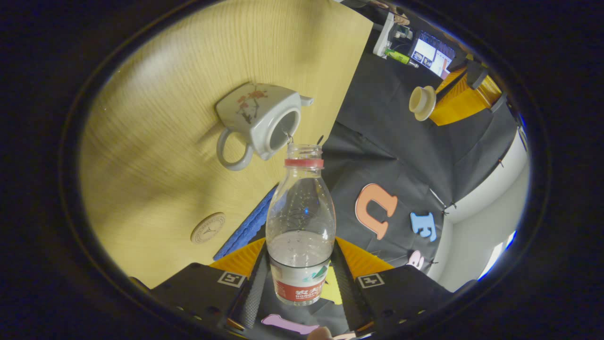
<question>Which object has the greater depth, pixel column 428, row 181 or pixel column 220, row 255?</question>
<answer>pixel column 428, row 181</answer>
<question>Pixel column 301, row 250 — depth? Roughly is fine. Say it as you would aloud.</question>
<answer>ten centimetres</answer>
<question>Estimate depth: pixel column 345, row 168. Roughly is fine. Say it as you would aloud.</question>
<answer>seventy-nine centimetres</answer>
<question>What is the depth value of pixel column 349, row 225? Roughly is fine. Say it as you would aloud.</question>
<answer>seventy-one centimetres</answer>
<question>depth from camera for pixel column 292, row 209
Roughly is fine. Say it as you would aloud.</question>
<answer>eleven centimetres</answer>
